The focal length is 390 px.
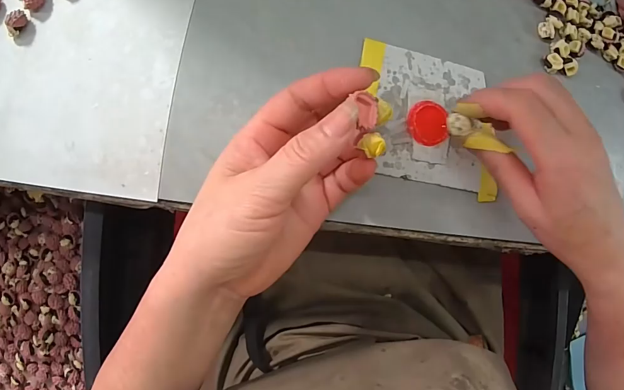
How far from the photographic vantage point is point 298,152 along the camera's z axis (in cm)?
18.1

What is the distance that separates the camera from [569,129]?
0.168m

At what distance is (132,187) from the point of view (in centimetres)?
23.6

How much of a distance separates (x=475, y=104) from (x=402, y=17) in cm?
9.9

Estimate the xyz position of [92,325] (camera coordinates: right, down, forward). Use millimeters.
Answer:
(-205, 119, 304)

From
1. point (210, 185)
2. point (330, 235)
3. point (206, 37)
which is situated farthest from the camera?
point (330, 235)

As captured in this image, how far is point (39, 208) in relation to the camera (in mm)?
401

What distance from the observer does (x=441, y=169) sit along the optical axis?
0.253 meters

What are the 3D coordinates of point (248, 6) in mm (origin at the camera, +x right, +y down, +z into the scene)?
(-44, -129, 242)

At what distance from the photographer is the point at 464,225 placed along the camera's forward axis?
10.31 inches

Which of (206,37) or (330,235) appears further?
(330,235)

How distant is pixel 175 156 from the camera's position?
24.0cm

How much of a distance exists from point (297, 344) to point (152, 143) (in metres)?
0.235

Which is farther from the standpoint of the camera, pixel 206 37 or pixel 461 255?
pixel 461 255

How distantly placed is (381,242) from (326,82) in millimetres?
232

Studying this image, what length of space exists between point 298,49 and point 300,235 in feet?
0.402

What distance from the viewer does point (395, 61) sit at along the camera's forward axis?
24.9 cm

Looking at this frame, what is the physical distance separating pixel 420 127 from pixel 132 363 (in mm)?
244

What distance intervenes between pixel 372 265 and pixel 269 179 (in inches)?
9.25

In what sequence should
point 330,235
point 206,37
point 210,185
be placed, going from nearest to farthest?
point 210,185 < point 206,37 < point 330,235

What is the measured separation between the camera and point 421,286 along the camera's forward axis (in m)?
0.384

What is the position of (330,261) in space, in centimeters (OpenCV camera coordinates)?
(1.8, 6.7, 38.5)

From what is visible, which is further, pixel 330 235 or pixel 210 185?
pixel 330 235
